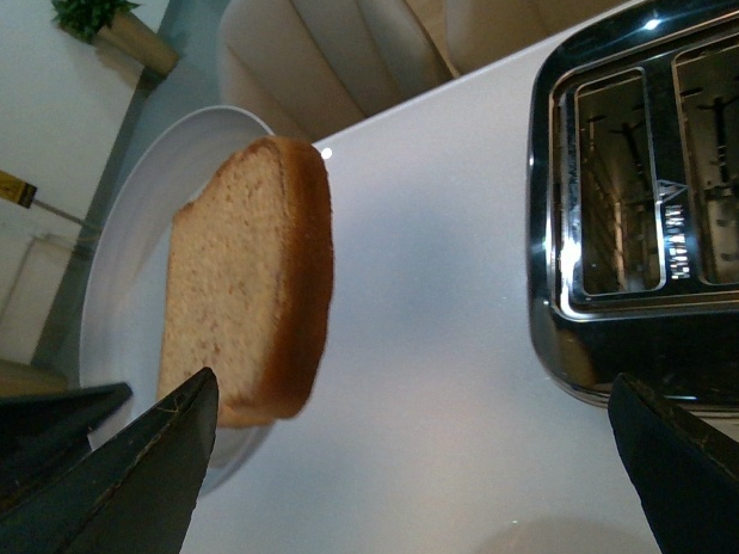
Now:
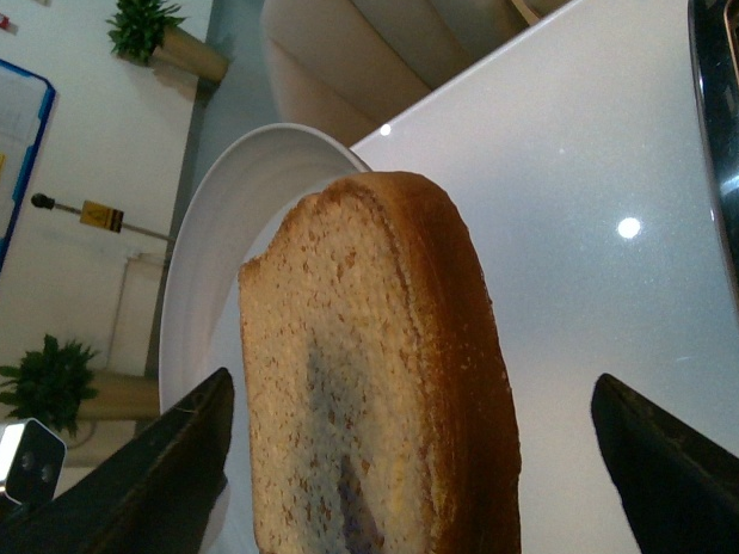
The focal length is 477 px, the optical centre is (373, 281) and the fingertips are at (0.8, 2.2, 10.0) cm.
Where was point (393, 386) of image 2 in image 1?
[269, 249]
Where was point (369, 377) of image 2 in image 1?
[257, 251]
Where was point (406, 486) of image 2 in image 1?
[267, 300]
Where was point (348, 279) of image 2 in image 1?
[254, 197]
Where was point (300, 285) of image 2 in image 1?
[222, 211]
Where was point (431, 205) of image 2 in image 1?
[308, 157]
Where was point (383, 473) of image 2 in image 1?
[257, 302]
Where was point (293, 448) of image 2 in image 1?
[199, 326]
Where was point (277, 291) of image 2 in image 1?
[204, 221]
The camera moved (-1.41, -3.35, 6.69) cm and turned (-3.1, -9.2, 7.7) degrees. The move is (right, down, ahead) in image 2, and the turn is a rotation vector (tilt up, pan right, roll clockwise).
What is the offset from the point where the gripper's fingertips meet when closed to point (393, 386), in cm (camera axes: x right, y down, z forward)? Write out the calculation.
Match in image 1: (269, 249)
Lens distortion: small
With the camera's turn undone = (269, 249) rotated by (3.1, 9.2, -7.7) degrees = (342, 233)
Disparity in y = 233 − 386 = -153 px
Pixels from centre = 233 − 281 = -48 px
Depth = (focal length × move down − pixels from centre × move ahead) ÷ disparity = (477 × (-3.35) − (-48) × 6.69) ÷ (-153) = (-1597.95 − (-321.12)) ÷ (-153) = -1276.83 ÷ (-153) = 8.3 cm
Right of the camera = (x − centre x) × depth ÷ focal length = (393 − 373) × 8.3 ÷ 477 = 0.3 cm
Down from the camera = (y − centre y) × depth ÷ focal length = (386 − 281) × 8.3 ÷ 477 = 1.8 cm
From the fingertips = (right, down, depth) − fingertips = (0.3, 1.8, 8.3) − (0.8, 2.2, 10.0) = (-0.5, -0.4, -1.7) cm
Would the fingertips close on that exact spot? maybe
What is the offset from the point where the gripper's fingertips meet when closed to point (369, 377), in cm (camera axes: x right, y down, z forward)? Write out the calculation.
Match in image 1: (257, 251)
Lens distortion: small
With the camera's turn undone = (257, 251) rotated by (3.1, 9.2, -7.7) degrees = (331, 237)
Disparity in y = 237 − 377 = -140 px
Pixels from centre = 237 − 281 = -44 px
Depth = (focal length × move down − pixels from centre × move ahead) ÷ disparity = (477 × (-3.35) − (-44) × 6.69) ÷ (-140) = (-1597.95 − (-294.36)) ÷ (-140) = -1303.59 ÷ (-140) = 9.3 cm
Right of the camera = (x − centre x) × depth ÷ focal length = (369 − 373) × 9.3 ÷ 477 = -0.1 cm
Down from the camera = (y − centre y) × depth ÷ focal length = (377 − 281) × 9.3 ÷ 477 = 1.9 cm
From the fingertips = (right, down, depth) − fingertips = (-0.1, 1.9, 9.3) − (0.8, 2.2, 10.0) = (-0.9, -0.3, -0.7) cm
Would the fingertips close on that exact spot? yes
